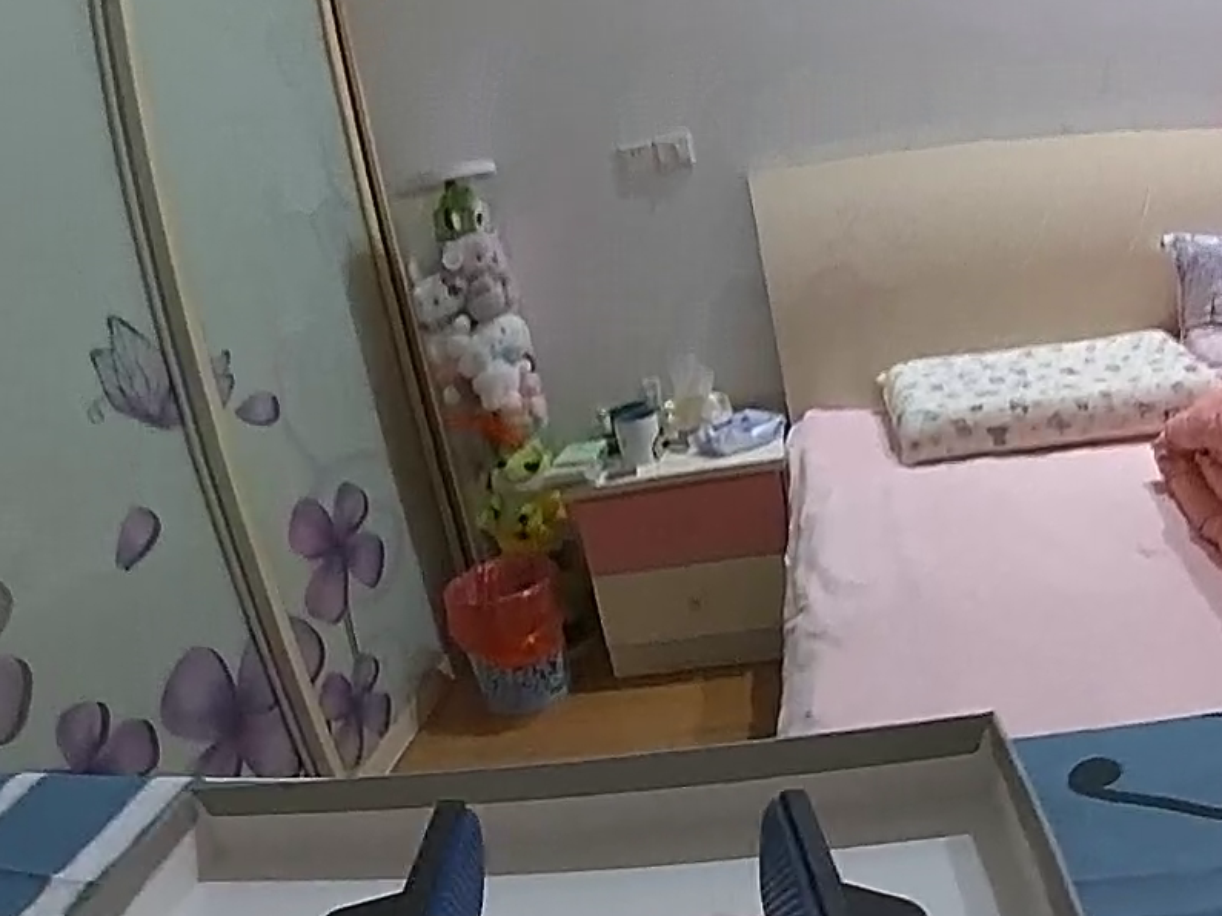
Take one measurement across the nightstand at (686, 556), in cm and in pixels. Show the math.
Real size ≈ 45.7 cm
Edge pixels: (673, 456), (701, 666)
Size in pixels = √((701 - 673)² + (666 - 456)²) = 212 px
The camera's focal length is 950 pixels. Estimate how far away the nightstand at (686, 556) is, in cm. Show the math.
Distance from the camera = focal length · real size / size in pixels = 950 · 45.7 / 212 = 204.8 cm
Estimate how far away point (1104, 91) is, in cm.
171.5
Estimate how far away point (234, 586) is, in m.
1.554
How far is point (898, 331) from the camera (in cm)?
195.5
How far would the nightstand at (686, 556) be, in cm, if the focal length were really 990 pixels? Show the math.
Distance from the camera = focal length · real size / size in pixels = 990 · 45.7 / 212 = 213.4 cm
